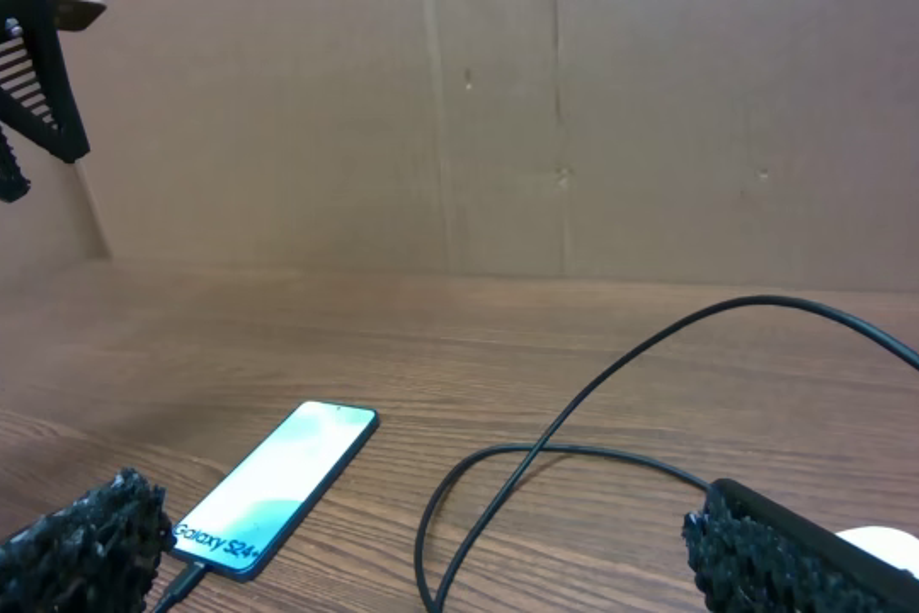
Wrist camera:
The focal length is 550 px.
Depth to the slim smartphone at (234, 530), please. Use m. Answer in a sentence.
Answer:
Seen from the camera, the slim smartphone at (234, 530) lies at a depth of 0.342 metres.
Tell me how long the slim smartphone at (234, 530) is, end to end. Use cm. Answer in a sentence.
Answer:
Taking its longest dimension, the slim smartphone at (234, 530) measures about 15.4 centimetres.
